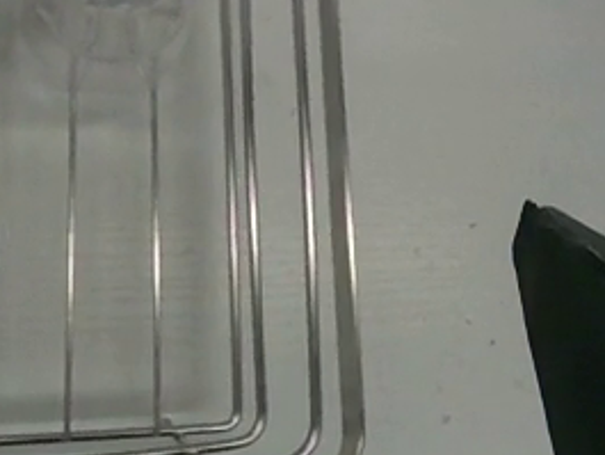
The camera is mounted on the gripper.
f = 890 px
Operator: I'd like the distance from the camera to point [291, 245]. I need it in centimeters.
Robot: 36.0 centimeters
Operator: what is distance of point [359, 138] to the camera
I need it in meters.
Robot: 0.378 meters
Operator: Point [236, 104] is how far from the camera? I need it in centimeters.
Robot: 36.5 centimeters
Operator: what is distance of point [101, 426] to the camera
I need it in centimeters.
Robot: 32.8 centimeters
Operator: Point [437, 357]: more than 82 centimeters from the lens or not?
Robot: no
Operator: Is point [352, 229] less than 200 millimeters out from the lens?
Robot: no
